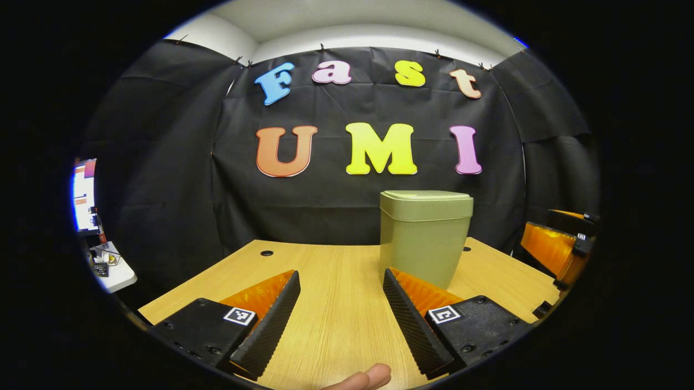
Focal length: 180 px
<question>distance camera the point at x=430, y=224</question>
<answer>That's 30.4 cm.</answer>
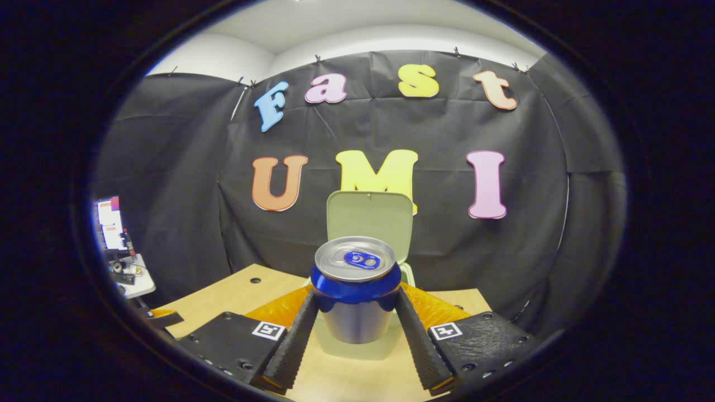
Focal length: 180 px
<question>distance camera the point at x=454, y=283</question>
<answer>That's 65.2 cm.</answer>
